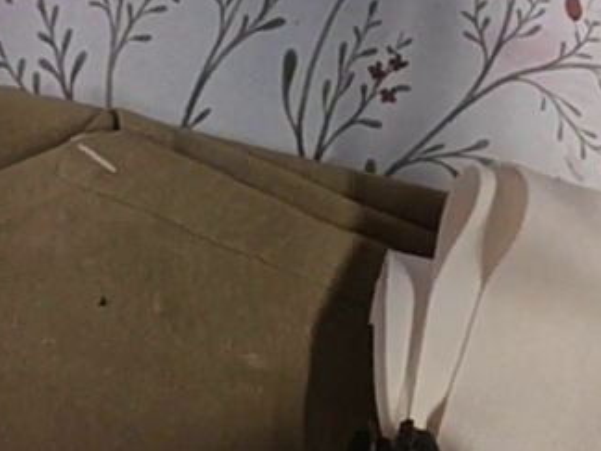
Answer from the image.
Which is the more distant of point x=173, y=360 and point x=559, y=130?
Point x=559, y=130.
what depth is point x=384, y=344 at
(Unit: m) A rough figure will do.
0.10 metres.
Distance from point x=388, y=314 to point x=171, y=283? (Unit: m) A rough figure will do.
0.04 metres.
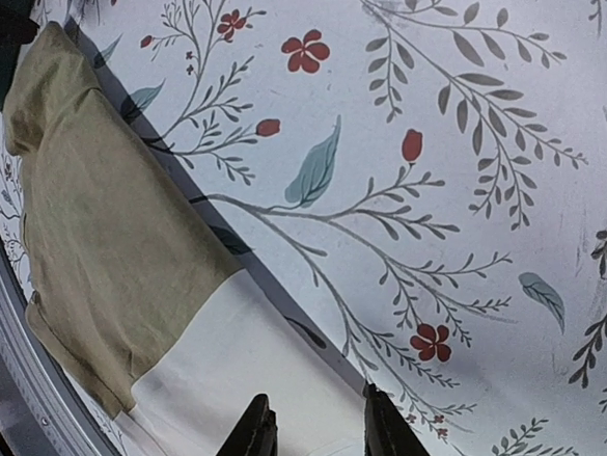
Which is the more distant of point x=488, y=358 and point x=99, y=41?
Point x=99, y=41.
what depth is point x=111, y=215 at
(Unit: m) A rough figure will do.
0.14 metres.
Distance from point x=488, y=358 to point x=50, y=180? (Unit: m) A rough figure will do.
0.23 metres.
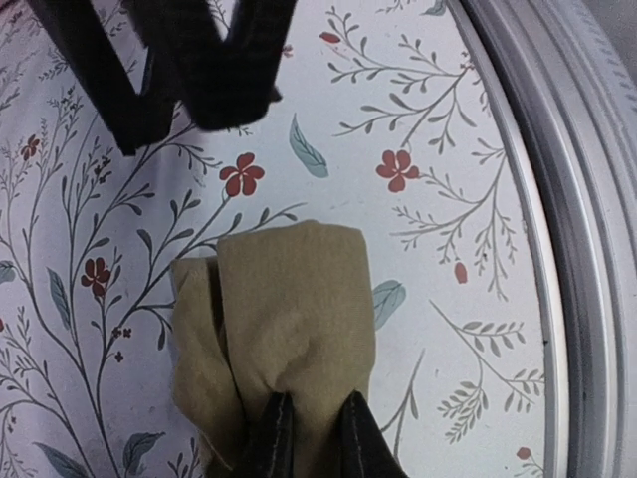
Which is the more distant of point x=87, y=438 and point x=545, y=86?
Point x=545, y=86.
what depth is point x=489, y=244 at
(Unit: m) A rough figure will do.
0.13 metres.
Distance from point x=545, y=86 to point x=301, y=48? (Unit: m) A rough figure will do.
0.14 metres.
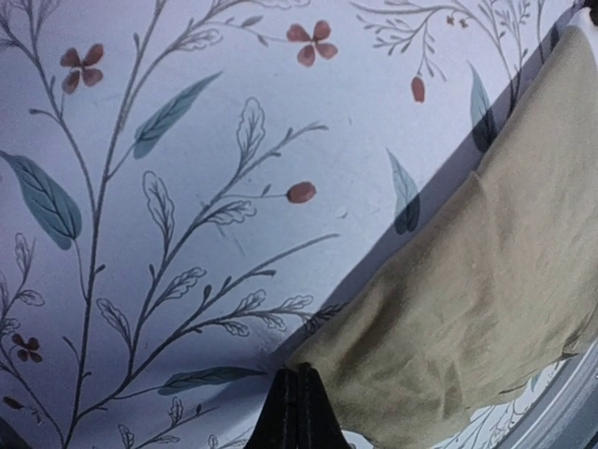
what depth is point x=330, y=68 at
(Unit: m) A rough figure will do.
0.08 metres.
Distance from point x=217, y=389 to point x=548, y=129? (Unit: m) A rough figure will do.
0.16 metres.
